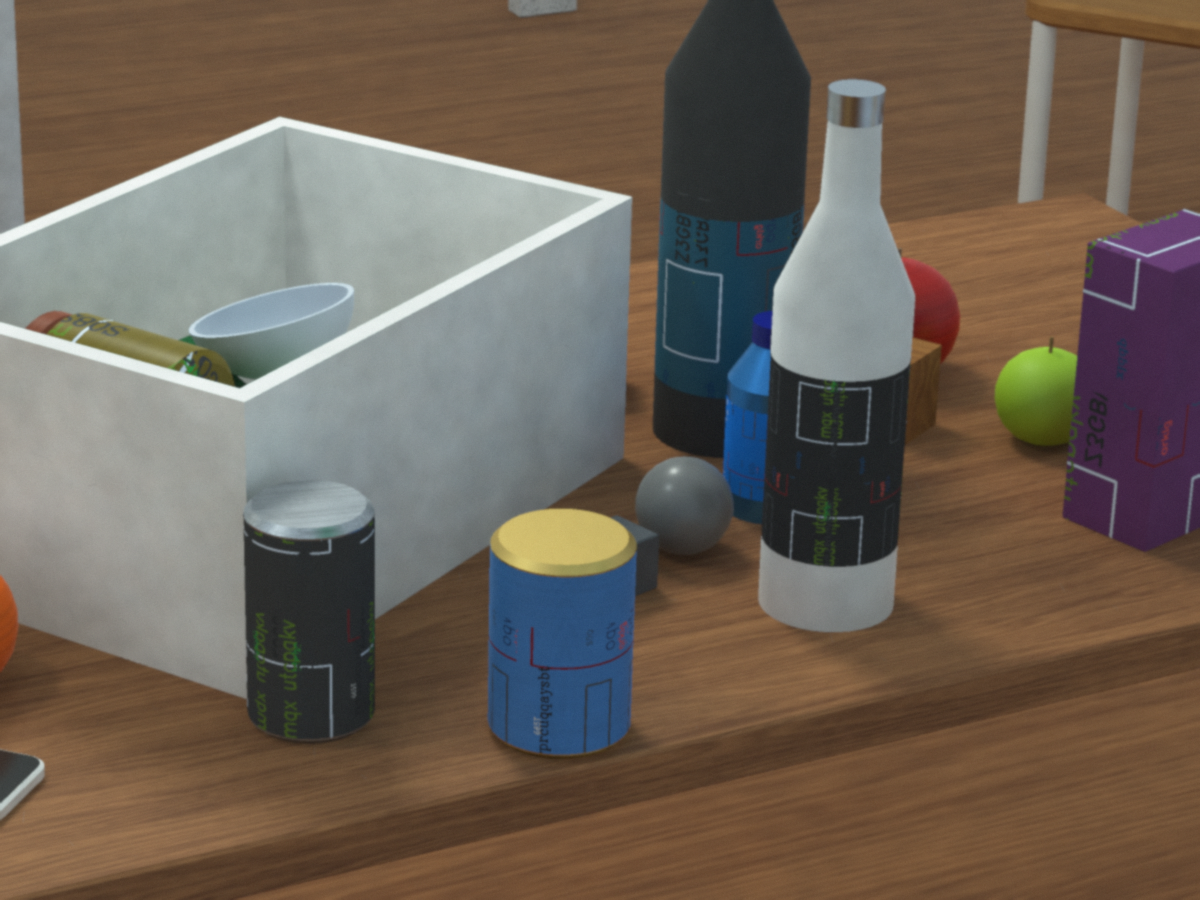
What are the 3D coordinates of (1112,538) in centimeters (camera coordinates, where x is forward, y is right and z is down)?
(190.5, 30.2, 5.2)

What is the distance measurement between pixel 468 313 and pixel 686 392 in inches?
9.22

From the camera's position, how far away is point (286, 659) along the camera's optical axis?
163.2 cm

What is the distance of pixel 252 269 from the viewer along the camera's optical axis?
6.692 ft

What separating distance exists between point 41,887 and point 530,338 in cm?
48.7

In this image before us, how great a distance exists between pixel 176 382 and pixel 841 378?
35.3 cm

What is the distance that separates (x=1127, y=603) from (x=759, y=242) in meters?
0.315

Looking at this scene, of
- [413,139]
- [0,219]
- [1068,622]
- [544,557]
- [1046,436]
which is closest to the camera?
[544,557]

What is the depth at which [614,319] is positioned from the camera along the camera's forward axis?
1.943 meters

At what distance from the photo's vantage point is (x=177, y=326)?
78.16 inches

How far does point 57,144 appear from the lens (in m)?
4.502

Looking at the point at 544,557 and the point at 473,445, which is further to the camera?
the point at 473,445

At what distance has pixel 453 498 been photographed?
182.8 cm

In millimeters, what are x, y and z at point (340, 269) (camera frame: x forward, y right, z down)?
(2047, -164, -114)

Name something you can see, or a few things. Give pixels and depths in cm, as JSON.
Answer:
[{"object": "bottle", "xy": [838, 392], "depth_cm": 172.8}, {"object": "bowl", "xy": [275, 327], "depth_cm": 179.7}]

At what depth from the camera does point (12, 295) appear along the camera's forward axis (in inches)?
72.51

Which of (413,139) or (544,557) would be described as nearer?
(544,557)

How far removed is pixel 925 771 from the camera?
294.6 centimetres
